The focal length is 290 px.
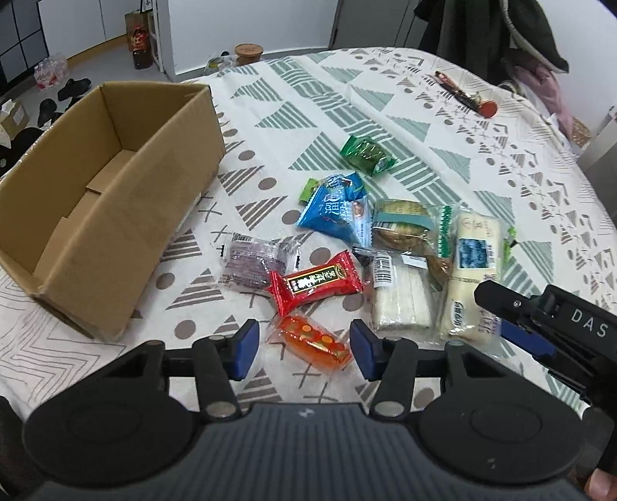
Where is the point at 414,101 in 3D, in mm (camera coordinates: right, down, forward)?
(182, -259, 405)

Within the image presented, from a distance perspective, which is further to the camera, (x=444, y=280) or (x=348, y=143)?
(x=348, y=143)

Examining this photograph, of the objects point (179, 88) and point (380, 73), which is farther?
point (380, 73)

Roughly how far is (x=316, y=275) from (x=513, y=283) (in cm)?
21.4

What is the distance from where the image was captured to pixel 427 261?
22.3 cm

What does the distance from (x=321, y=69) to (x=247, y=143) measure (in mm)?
245

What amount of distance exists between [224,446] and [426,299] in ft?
0.61

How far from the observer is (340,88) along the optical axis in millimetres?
393

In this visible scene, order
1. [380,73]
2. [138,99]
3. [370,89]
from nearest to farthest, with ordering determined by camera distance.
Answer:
[138,99]
[370,89]
[380,73]

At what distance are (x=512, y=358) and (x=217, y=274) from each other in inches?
10.86

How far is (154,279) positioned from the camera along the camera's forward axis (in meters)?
0.22

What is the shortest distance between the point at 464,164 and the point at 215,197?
1.045 feet

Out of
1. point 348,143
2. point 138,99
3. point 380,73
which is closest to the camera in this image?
point 138,99

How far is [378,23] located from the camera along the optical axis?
3.479 feet

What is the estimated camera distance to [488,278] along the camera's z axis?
0.18 meters

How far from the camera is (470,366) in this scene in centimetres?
8.0

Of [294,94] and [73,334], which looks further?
[294,94]

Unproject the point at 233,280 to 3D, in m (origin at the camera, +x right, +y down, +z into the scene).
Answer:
(-0.054, 0.018, 0.210)

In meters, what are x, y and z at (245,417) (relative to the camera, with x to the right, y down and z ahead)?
(-0.013, 0.036, 0.056)

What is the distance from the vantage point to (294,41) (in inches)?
49.64

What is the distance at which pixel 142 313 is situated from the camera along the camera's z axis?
20.0 cm

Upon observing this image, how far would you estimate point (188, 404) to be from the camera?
0.543 ft

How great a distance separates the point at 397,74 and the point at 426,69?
0.14 metres
